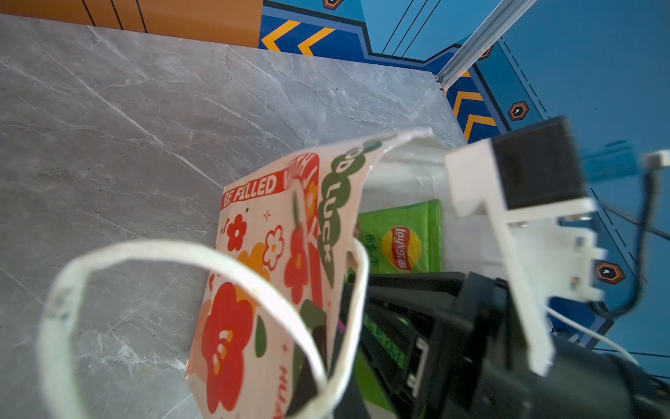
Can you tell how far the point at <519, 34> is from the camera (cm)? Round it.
59 cm.

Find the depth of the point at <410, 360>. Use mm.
113 mm.

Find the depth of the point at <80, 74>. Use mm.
353 mm.

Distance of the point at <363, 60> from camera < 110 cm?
Yes.

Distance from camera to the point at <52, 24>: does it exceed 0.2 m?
Yes.

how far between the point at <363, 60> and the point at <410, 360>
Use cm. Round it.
68 cm.

